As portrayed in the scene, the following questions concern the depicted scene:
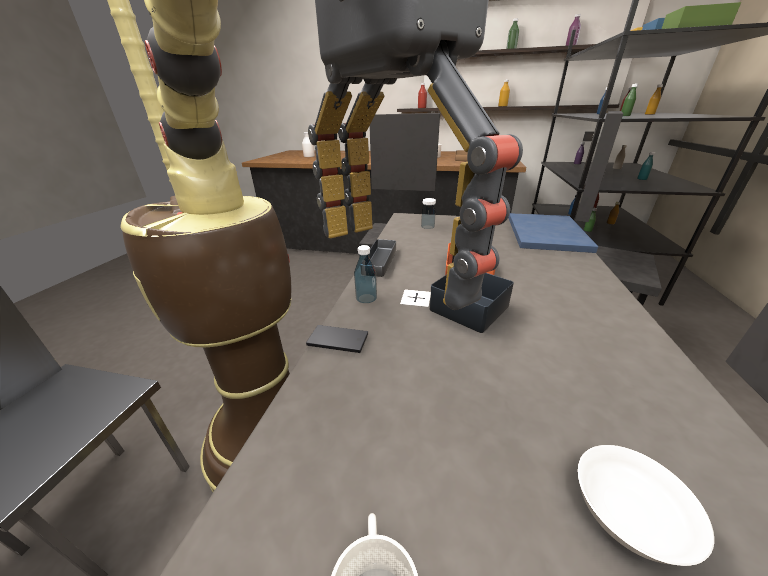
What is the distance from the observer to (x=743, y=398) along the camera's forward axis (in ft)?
5.144

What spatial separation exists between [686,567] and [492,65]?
144.73 inches

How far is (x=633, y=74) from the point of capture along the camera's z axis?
9.355 ft

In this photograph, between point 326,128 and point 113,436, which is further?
point 113,436

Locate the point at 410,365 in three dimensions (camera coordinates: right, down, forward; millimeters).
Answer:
(64, 189, 757)

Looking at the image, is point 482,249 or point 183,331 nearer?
point 482,249

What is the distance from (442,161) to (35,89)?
5.276 m

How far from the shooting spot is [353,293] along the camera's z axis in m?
1.054

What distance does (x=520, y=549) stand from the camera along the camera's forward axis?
1.447ft

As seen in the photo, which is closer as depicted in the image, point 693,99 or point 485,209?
point 485,209

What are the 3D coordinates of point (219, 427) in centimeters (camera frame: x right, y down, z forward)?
(-63.1, 53.5, 119.3)

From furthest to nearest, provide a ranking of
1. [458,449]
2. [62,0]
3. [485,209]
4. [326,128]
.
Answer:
1. [62,0]
2. [458,449]
3. [326,128]
4. [485,209]

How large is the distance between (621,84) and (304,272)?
11.164ft

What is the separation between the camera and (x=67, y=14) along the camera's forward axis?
4.188 m

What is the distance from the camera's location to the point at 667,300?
7.700 feet

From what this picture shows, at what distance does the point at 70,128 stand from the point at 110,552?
223.60 inches

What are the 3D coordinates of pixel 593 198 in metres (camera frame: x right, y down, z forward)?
(1.019, -0.435, 1.513)

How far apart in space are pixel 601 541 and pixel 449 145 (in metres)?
3.585

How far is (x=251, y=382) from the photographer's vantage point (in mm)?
1037

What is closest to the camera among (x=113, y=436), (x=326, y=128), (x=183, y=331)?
(x=326, y=128)

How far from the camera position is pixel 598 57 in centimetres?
241.0

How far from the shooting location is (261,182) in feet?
9.815

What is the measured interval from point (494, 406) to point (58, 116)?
6362 millimetres
